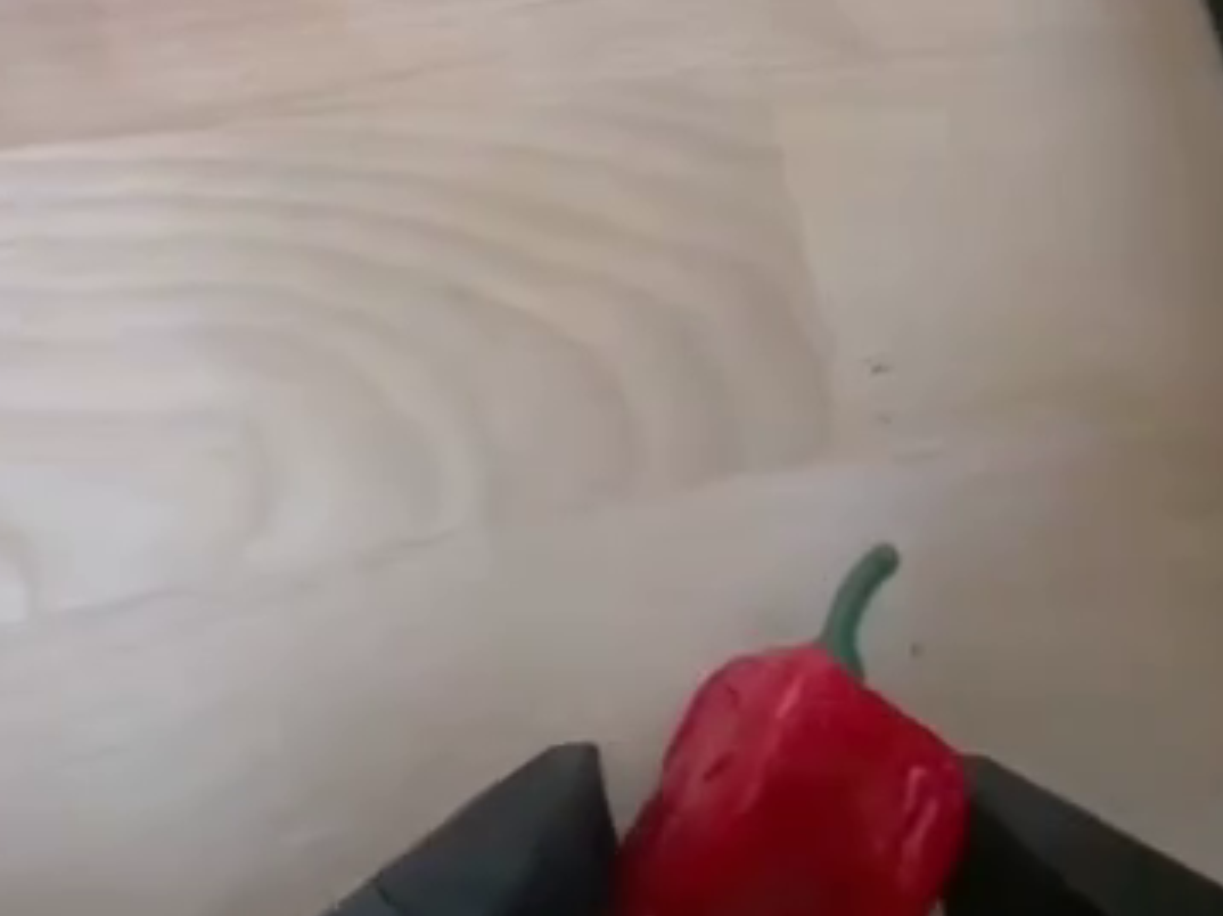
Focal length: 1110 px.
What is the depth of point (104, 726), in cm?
9.6
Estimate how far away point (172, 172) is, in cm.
10.4
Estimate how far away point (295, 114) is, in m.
0.107
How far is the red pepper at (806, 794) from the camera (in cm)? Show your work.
Actual size: about 2.5 cm
Endpoints: (677, 730), (952, 867)
Apparent size = sqrt((952 - 677)^2 + (867 - 730)^2) = 307 px
Distance from the camera = focal length * actual size / apparent size = 1110 * 2.5 / 307 = 9.0 cm
